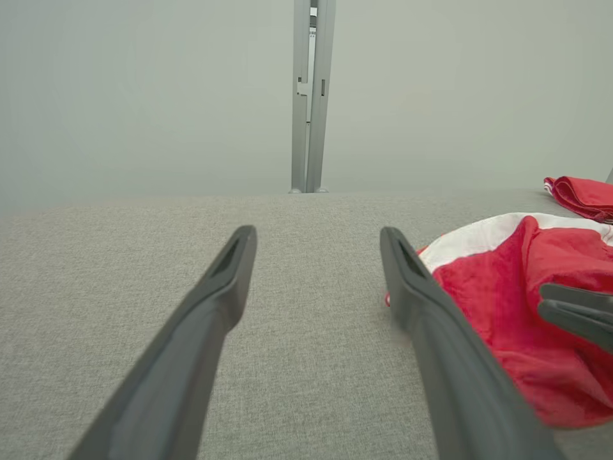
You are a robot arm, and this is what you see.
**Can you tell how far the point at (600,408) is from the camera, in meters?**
Approximately 0.191 m.

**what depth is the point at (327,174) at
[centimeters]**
Approximately 79.1 cm.

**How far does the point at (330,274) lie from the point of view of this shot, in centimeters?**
Approximately 30.1 cm.

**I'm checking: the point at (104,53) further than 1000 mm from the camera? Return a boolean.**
False

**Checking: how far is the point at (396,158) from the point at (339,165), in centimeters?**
Approximately 15.0 cm.

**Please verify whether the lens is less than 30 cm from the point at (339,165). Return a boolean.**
False

